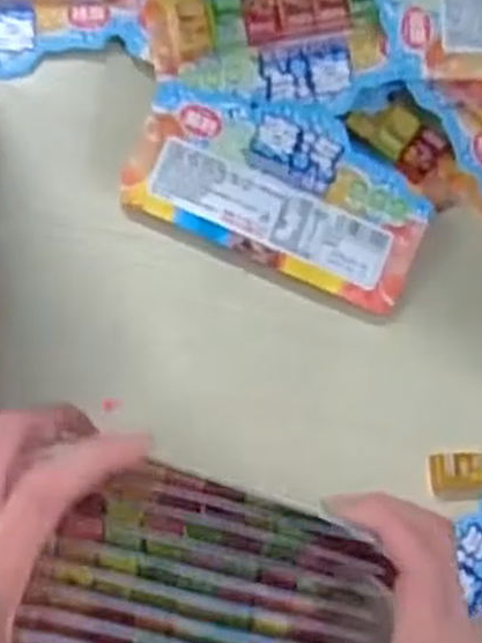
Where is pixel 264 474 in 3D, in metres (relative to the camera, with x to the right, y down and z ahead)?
(0.011, 0.074, 0.442)

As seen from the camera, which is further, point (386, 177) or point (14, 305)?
point (386, 177)

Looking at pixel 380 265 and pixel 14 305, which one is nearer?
pixel 14 305

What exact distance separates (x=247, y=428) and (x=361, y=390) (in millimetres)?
62

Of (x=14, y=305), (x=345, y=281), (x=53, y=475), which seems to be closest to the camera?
(x=53, y=475)

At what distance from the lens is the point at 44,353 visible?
0.425 m

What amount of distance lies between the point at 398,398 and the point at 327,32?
18.4 cm

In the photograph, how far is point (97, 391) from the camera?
43.0 centimetres

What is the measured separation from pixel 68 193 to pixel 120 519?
0.174 metres

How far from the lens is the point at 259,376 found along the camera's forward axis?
0.453 meters

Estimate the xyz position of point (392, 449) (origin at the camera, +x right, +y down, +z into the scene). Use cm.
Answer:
(7.5, 6.4, 46.3)

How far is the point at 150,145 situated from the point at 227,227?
54 millimetres

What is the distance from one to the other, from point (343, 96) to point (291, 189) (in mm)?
53

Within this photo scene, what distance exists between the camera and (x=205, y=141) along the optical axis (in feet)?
1.523

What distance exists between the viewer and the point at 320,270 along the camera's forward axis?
46.5 centimetres

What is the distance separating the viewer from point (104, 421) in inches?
16.68

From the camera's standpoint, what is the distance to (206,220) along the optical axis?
0.458 metres

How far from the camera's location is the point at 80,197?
451mm

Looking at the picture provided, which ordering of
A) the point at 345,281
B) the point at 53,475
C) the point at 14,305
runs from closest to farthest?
the point at 53,475
the point at 14,305
the point at 345,281

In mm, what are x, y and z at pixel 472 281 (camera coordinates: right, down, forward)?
(118, -19, 495)

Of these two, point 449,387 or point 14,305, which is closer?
point 14,305

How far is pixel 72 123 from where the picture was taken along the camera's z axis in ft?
1.516

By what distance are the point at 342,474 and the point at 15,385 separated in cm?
16.5
